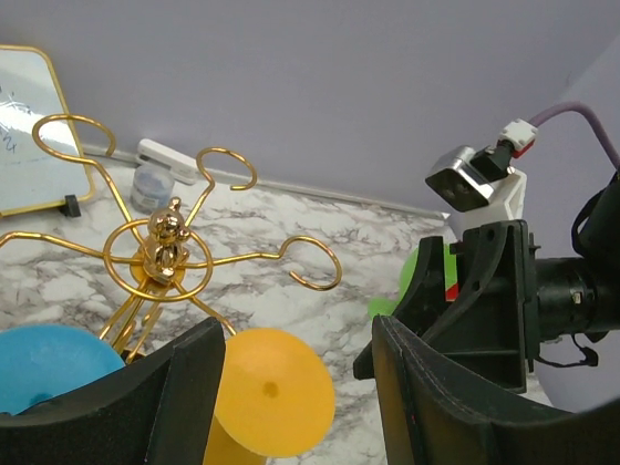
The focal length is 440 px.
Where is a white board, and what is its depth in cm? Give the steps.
Position in the image: (10, 89)
Endpoints: (27, 48), (27, 210)
Apparent span = 210 - 48 = 162 px
True span ≈ 21.8 cm
Depth = focal length × true span / apparent span = 440 × 21.8 / 162 = 59.2 cm
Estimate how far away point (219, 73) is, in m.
0.676
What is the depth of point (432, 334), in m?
0.251
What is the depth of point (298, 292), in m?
0.718
